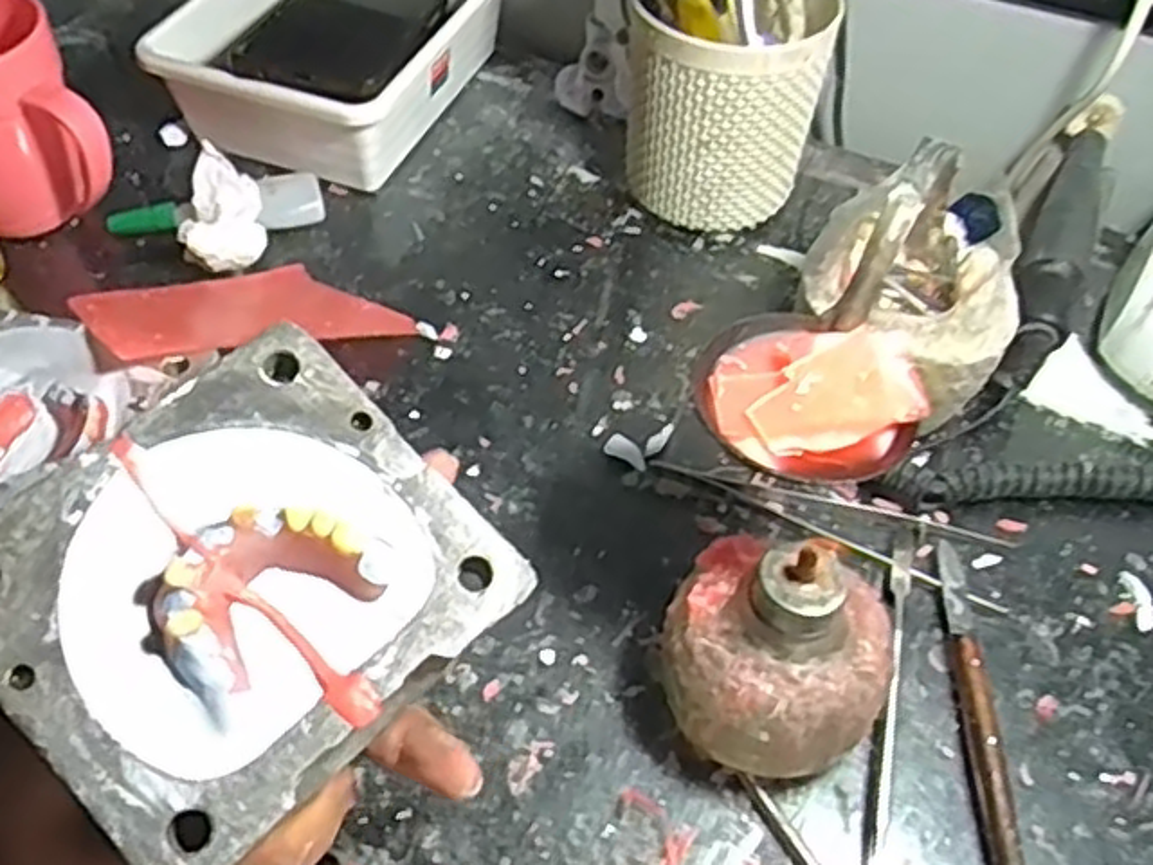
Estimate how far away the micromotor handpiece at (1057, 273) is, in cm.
47.2
